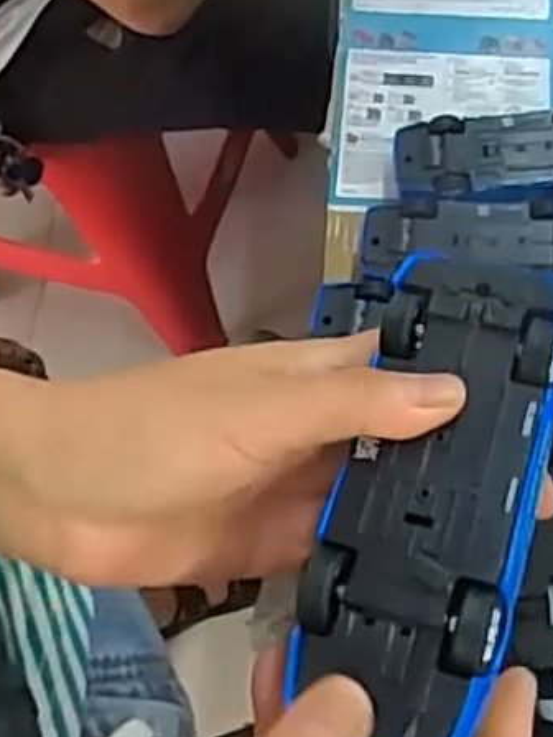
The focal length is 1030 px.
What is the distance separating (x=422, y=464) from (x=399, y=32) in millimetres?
471

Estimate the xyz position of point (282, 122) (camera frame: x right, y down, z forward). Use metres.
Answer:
(0.005, -0.229, 0.944)

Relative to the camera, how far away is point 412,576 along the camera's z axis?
267 millimetres

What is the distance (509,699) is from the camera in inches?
10.86

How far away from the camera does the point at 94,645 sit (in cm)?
38.7

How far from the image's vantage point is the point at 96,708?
1.218ft

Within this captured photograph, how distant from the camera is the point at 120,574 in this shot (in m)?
0.295

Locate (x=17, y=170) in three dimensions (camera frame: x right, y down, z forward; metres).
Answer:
(-0.221, -0.173, 0.911)

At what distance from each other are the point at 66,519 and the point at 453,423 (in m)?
0.105

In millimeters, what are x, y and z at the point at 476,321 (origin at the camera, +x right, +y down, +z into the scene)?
(57, -13, 288)

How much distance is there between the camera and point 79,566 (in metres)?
0.295

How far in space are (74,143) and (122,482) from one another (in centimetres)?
72.9

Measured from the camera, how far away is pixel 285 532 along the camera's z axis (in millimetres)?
314

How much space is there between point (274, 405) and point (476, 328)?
6.2cm

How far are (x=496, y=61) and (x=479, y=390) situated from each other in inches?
17.61

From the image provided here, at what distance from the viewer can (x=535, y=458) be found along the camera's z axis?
27.2 centimetres

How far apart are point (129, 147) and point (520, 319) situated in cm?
74.4

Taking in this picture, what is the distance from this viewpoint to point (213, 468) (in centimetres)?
27.2
